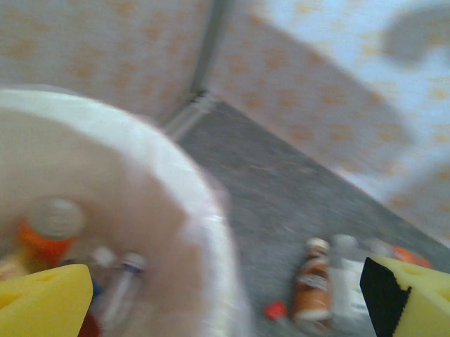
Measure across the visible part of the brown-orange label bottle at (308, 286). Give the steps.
Actual size ~ 5.5 cm
Edge pixels: (296, 286), (330, 286)
Size in pixels = 330 - 296 = 34 px
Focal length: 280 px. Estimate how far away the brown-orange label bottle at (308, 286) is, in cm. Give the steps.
Distance from the camera = focal length * actual size / size in pixels = 280 * 5.5 / 34 = 45.3 cm
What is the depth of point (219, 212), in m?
0.206
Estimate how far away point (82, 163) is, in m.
0.278
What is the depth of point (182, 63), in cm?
60.5
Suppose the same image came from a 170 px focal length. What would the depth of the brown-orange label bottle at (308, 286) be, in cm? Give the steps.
Distance from the camera = focal length * actual size / size in pixels = 170 * 5.5 / 34 = 27.5 cm
